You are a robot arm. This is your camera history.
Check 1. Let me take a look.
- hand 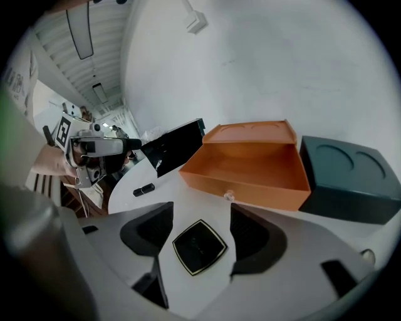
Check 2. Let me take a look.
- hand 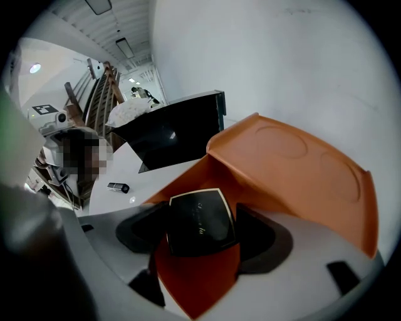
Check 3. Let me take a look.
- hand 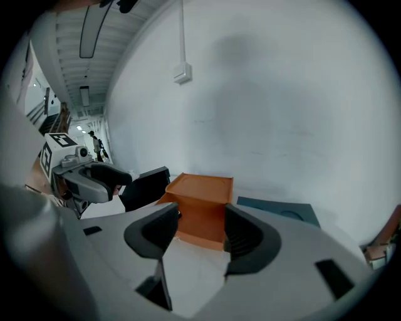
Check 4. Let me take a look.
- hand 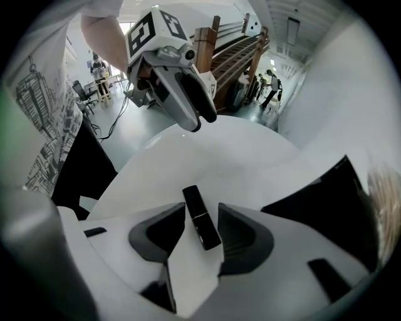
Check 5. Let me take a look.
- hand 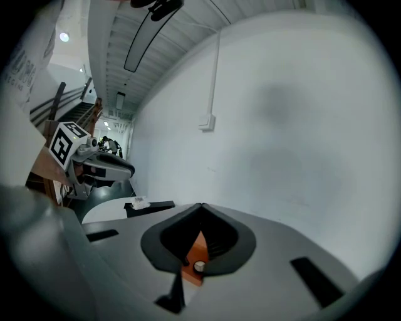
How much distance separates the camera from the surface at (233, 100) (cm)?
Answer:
43.7 centimetres.
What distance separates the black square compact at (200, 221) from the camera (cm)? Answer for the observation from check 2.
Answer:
9.6 centimetres.
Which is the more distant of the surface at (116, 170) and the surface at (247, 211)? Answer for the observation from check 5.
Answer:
The surface at (247, 211).
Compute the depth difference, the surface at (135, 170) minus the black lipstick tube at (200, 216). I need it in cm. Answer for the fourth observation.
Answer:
2.8 centimetres.
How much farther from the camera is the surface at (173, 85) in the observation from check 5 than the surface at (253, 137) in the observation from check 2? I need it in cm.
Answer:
80.0 centimetres.
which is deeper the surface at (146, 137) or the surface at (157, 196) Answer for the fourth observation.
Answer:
The surface at (146, 137).
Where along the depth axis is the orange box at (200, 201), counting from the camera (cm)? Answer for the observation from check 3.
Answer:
30.2 centimetres.
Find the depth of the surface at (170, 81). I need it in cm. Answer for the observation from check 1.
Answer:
54.0 centimetres.
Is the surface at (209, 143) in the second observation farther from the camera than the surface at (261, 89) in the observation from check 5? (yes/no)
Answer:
No.
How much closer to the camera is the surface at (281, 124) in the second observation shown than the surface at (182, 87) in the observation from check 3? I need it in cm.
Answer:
28.4 centimetres.
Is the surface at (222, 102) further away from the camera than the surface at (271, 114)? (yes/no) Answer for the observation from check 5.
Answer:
Yes.
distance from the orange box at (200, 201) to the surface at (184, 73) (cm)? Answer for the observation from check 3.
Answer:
54.1 centimetres.
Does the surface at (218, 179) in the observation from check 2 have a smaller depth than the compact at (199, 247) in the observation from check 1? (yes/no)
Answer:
No.
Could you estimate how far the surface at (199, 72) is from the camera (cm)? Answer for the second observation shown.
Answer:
42.4 centimetres.
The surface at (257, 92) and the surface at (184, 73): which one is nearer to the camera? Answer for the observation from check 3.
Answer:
The surface at (257, 92).
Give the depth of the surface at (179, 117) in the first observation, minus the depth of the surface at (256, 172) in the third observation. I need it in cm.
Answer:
34.3 centimetres.
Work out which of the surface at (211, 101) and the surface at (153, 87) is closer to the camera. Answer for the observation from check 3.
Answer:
The surface at (211, 101).
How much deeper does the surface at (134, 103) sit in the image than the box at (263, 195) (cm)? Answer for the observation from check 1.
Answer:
141.0 centimetres.
